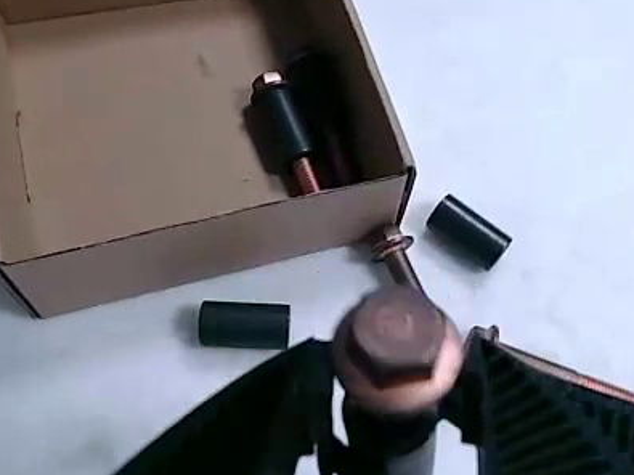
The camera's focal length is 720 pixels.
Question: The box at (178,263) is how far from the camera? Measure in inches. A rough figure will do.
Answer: 11 inches

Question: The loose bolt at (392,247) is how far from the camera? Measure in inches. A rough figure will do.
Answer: 12 inches

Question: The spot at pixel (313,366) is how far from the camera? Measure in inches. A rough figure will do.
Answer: 5 inches

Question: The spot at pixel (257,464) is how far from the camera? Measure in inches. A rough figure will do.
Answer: 4 inches

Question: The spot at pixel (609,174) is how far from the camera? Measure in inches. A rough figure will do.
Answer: 13 inches

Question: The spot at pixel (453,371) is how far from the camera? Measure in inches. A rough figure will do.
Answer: 5 inches

